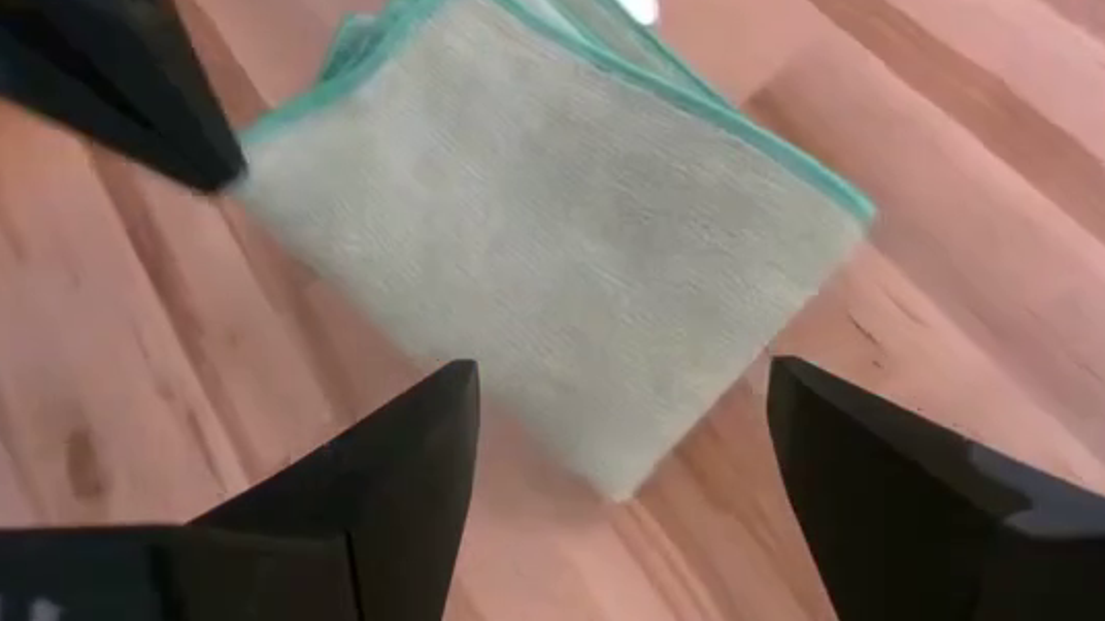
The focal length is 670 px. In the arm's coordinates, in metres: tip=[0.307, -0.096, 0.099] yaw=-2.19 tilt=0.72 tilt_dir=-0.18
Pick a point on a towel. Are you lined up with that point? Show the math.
Towel: pixel (555, 252)
Where the gripper would land if lowered straight down: (718, 425)
Error right in the picture ≈ -0.050 m
Error up in the picture ≈ 0.059 m
Picture right, in the arm's axes = (cos(yaw), sin(yaw)) = (cos(-2.19), sin(-2.19)) = (-0.580, -0.814)
Picture up, in the arm's axes = (-sin(yaw), cos(yaw)) = (0.814, -0.580)
Move = error right × picture right + error up × picture up = -0.050 × (-0.580, -0.814) + 0.059 × (0.814, -0.580) = (0.077, 0.006) m
Target = tip + move = (0.307, -0.096) + (0.077, 0.006) = (0.384, -0.090) m
Length of the move = √(0.077² + 0.006²) = 0.077 m
Lined up (within 0.02 m)? 0.077 ≥ 0.02, so no
